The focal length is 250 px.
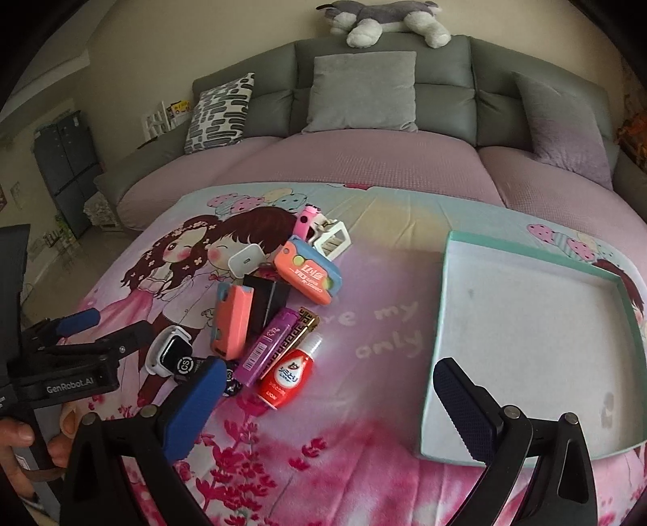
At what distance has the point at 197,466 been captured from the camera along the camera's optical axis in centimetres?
14.6

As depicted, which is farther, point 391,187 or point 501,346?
point 391,187

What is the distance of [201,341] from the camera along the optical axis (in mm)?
239

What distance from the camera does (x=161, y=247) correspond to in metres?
0.37

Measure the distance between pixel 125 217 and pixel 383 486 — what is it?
137.2 centimetres

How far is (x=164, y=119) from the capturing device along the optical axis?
1204 mm

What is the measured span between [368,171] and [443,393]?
48.0 centimetres

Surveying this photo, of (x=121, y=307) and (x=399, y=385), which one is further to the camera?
(x=121, y=307)

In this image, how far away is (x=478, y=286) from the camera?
231 mm

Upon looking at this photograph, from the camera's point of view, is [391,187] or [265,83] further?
[265,83]

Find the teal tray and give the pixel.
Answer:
[447, 324]

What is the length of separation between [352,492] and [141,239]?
55.7cm

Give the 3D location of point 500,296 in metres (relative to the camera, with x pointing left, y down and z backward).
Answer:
(-0.182, 0.011, -0.217)

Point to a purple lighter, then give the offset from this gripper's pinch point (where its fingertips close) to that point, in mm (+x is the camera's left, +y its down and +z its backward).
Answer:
[269, 346], offset (50, 14, -71)

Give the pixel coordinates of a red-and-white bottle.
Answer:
(289, 374)

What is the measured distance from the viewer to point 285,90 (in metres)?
0.89

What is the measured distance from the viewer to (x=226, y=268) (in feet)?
1.04

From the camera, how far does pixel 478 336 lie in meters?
0.19

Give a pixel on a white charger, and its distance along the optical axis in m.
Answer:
(247, 259), 0.270 m

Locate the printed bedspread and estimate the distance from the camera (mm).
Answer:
(364, 457), 148 mm

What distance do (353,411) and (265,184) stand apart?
47.6cm

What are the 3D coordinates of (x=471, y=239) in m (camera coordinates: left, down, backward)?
(-0.164, -0.053, -0.247)
